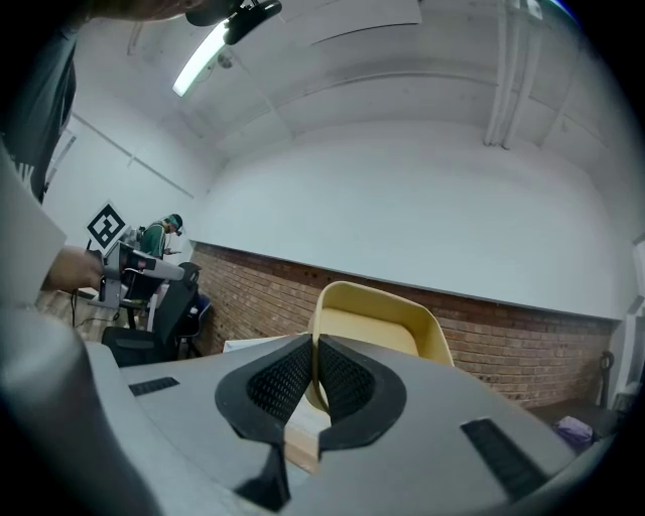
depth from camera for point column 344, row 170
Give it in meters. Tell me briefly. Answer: Maybe 1.2 m.
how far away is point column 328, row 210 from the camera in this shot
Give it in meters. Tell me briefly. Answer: I'd estimate 1.1 m.
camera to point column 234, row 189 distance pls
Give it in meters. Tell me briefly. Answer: Close to 1.9 m.
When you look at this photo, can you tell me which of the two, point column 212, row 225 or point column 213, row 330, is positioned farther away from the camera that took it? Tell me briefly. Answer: Point column 212, row 225 is more distant.
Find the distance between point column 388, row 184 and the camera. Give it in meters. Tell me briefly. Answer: 1.0 m from the camera.
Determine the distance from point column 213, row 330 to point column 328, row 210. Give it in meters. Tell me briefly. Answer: approx 1.8 m
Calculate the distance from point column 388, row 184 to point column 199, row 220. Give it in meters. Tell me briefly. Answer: It's about 2.8 m.
